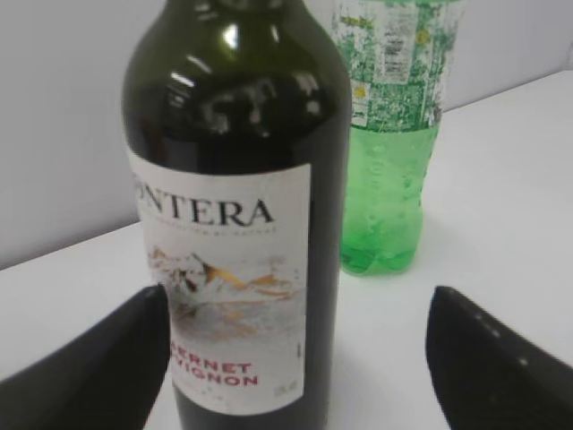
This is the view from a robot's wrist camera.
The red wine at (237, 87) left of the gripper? yep
